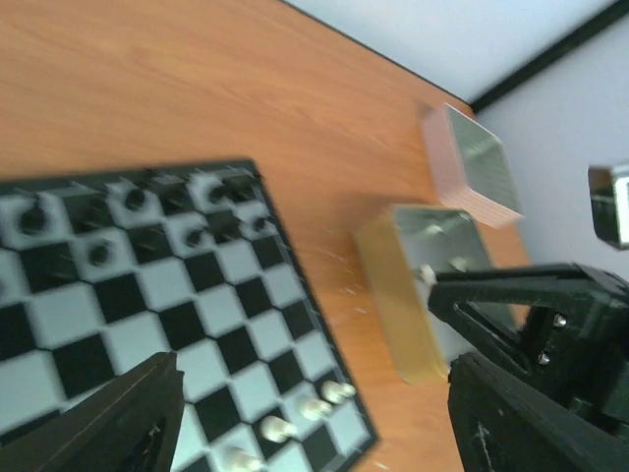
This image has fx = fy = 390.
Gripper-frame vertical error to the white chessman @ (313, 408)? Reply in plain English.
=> Move 17 centimetres down.
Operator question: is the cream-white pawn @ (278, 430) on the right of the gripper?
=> No.
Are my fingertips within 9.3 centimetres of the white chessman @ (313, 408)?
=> No.
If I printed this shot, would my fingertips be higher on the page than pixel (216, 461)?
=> Yes.
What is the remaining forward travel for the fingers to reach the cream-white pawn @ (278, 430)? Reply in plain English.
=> I'd say 12 centimetres.
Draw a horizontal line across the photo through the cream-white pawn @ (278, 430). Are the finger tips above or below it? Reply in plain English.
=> In the photo, the finger tips are above the cream-white pawn @ (278, 430).
